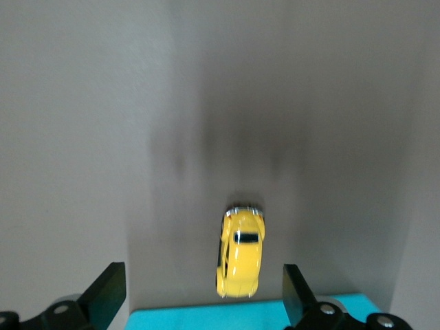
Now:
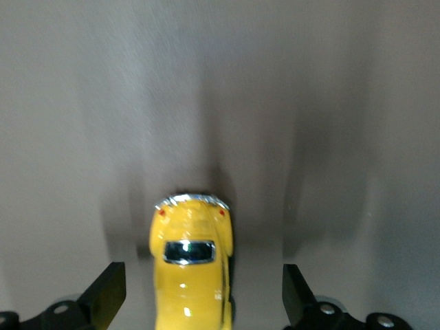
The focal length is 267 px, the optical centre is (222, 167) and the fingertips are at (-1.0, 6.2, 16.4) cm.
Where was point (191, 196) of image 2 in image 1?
[244, 208]
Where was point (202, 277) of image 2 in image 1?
[252, 251]
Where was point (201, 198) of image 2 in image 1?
[248, 208]
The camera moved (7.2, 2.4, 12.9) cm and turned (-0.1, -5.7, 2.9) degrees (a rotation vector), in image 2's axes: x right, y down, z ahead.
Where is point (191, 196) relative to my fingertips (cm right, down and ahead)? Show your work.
In image 1: (244, 208)
Lens distortion: small
With the camera's turn undone = (244, 208) rotated by (0.1, 5.7, -2.9) degrees = (273, 206)
Parallax in x = 273 − 191 = 82 px
Pixels from centre = 273 − 222 = 51 px
Depth = (focal length × move right − pixels from centre × move ahead) ÷ parallax = (267 × 7.2 − 51 × 12.9) ÷ 82 = (1922.4 − 657.9) ÷ 82 = 1264.5 ÷ 82 = 15.4 cm
Right of the camera = (x − centre x) × depth ÷ focal length = (191 − 222) × 15.4 ÷ 267 = -1.8 cm
Down from the camera = (y − centre y) × depth ÷ focal length = (196 − 167) × 15.4 ÷ 267 = 1.7 cm
From the fingertips = (right, down, depth) − fingertips = (-1.8, 1.7, 15.4) − (-1.0, 6.2, 16.4) = (-0.8, -4.5, -1.0) cm
Would closing now pinch that exact spot? no
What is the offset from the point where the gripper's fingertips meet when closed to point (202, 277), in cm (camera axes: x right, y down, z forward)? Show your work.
In image 1: (252, 251)
Lens distortion: small
With the camera's turn undone = (252, 251) rotated by (0.1, 5.7, -2.9) degrees = (284, 250)
Parallax in x = 284 − 202 = 82 px
Pixels from centre = 284 − 222 = 62 px
Depth = (focal length × move right − pixels from centre × move ahead) ÷ parallax = (267 × 7.2 − 62 × 12.9) ÷ 82 = (1922.4 − 799.8) ÷ 82 = 1122.6 ÷ 82 = 13.7 cm
Right of the camera = (x − centre x) × depth ÷ focal length = (202 − 222) × 13.7 ÷ 267 = -1.0 cm
Down from the camera = (y − centre y) × depth ÷ focal length = (277 − 167) × 13.7 ÷ 267 = 5.6 cm
From the fingertips = (right, down, depth) − fingertips = (-1.0, 5.6, 13.7) − (-1.0, 6.2, 16.4) = (0.0, -0.6, -2.7) cm
Would closing now pinch that exact spot? maybe
